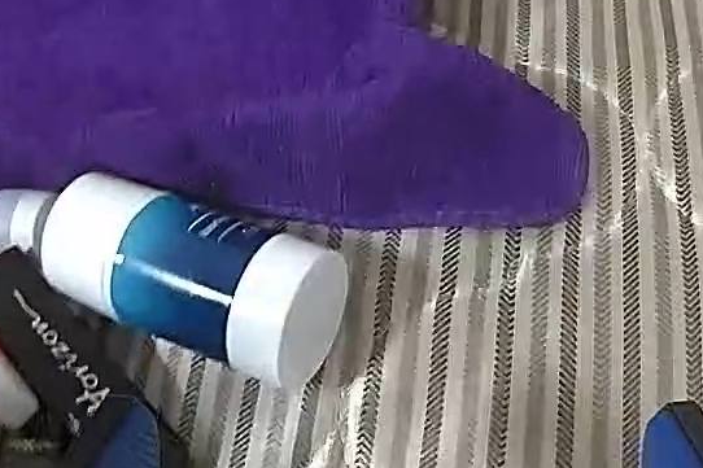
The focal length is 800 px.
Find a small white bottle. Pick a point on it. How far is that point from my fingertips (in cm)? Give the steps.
Where the fingertips would meet: pixel (407, 421), depth ≈ 12.9 cm
Small white bottle: pixel (179, 270), depth ≈ 18.0 cm
Forward = object depth − fingertip depth = 18.0 − 12.9 = 5.1 cm
Right of the fingertips ≈ -5.3 cm
Down from the fingertips ≈ -2.0 cm
Total distance = √(forward² + right² + down²) = √(5.1² + (-5.3)² + (-2.0)²) = 7.6 cm
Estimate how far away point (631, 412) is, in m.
0.18
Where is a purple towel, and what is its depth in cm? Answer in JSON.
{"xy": [86, 0], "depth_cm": 27.8}
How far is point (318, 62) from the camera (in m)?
0.24
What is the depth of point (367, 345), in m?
0.20
